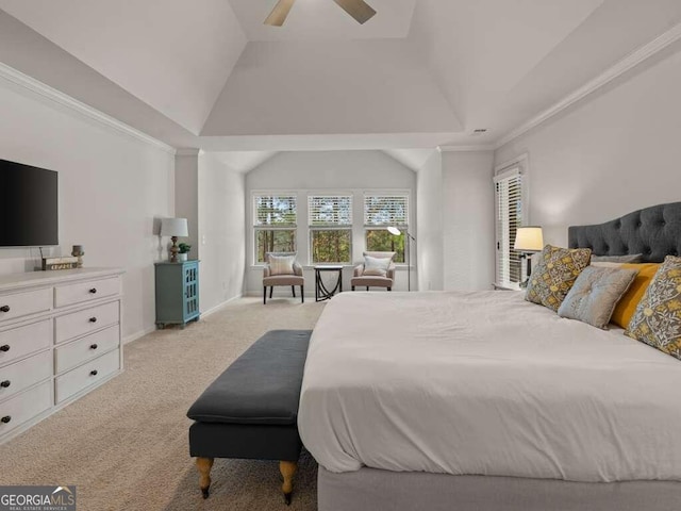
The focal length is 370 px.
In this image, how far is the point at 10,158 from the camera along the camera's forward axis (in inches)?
109

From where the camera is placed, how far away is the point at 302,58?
4.04 m

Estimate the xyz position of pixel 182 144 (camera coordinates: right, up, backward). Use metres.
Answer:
(-2.10, 1.48, -4.90)

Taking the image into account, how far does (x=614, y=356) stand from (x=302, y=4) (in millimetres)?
3665

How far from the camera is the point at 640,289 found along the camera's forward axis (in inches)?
74.9

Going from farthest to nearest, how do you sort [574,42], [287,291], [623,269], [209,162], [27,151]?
[287,291], [209,162], [27,151], [574,42], [623,269]

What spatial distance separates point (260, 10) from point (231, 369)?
3400 millimetres

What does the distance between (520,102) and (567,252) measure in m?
1.74

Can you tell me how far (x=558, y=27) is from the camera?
231cm

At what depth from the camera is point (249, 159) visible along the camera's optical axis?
701cm

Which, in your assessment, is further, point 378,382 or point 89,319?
point 89,319

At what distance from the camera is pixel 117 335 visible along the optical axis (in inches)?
123

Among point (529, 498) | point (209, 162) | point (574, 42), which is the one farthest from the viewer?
point (209, 162)

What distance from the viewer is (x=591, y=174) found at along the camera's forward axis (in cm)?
309

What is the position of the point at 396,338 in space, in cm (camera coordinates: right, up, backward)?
(26, -38, -172)

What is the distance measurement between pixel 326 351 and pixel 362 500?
534 millimetres

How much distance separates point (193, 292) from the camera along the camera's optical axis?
5039 millimetres

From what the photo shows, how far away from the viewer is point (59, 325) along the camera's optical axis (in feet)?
8.18

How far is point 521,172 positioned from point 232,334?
3.94 metres

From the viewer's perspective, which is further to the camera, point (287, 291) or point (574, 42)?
point (287, 291)

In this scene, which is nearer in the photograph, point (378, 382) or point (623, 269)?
point (378, 382)

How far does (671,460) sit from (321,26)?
4125 mm

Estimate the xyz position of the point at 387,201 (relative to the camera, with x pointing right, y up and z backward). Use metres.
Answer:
(1.00, 1.13, -7.76)
